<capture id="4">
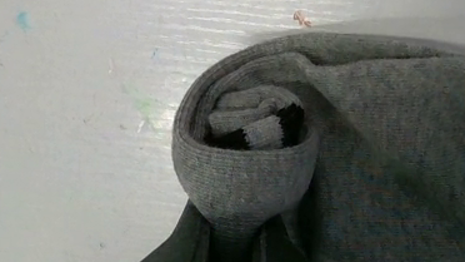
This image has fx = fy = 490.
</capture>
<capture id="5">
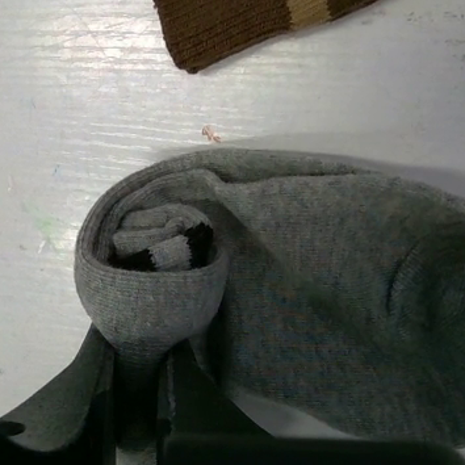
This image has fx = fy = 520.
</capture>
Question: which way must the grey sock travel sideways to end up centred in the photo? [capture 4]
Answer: Left

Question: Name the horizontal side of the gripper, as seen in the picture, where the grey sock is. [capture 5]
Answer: Right

